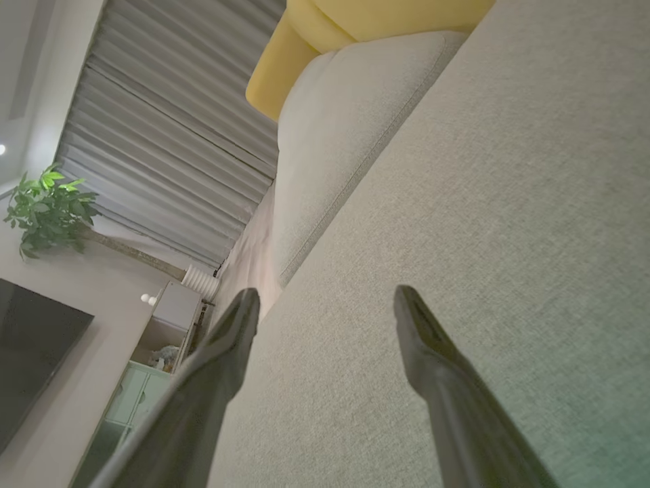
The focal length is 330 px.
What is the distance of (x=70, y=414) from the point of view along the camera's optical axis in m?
2.033

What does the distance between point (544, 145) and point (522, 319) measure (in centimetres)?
10.1

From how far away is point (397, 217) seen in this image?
276 millimetres

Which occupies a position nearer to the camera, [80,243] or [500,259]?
[500,259]

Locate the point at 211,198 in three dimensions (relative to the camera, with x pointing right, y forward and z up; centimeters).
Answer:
(-126.9, 377.5, 50.7)

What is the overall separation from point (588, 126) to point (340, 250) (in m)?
0.216

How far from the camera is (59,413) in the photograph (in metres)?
2.000

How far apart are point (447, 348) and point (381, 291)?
16.2cm

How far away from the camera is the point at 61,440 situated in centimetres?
189.3

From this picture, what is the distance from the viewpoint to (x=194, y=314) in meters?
2.891

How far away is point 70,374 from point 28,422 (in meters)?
0.401

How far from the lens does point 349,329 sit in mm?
251

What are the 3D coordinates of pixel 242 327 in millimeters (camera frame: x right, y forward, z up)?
(-22, 87, -22)

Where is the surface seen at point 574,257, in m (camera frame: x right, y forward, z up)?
(0.107, 0.142, -0.006)

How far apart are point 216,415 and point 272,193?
3384mm

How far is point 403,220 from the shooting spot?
263 mm

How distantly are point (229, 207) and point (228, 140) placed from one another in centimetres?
72.8

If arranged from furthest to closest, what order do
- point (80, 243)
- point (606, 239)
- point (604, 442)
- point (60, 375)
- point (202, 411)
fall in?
point (80, 243)
point (60, 375)
point (606, 239)
point (604, 442)
point (202, 411)

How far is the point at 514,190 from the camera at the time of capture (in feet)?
0.612

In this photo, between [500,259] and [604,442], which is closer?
[604,442]

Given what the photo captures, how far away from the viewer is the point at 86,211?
293.0 cm

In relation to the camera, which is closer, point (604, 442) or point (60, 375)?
point (604, 442)

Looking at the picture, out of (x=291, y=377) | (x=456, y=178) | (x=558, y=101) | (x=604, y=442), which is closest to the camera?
(x=604, y=442)
